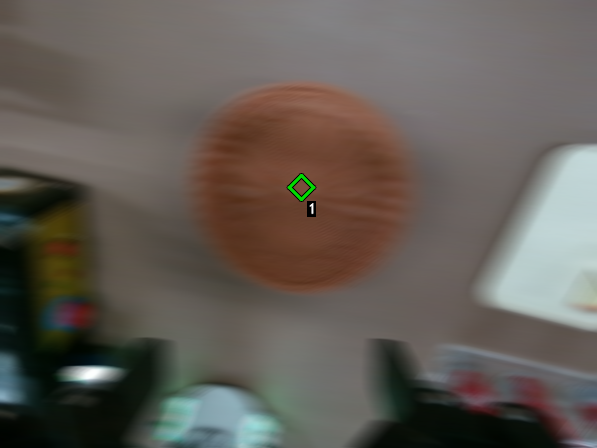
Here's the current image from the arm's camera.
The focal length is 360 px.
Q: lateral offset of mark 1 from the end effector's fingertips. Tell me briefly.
Roughly 15 millimeters to the right.
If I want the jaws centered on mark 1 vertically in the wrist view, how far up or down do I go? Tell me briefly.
Should be 52 millimeters up.
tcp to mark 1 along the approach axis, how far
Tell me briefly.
375 millimeters or so.
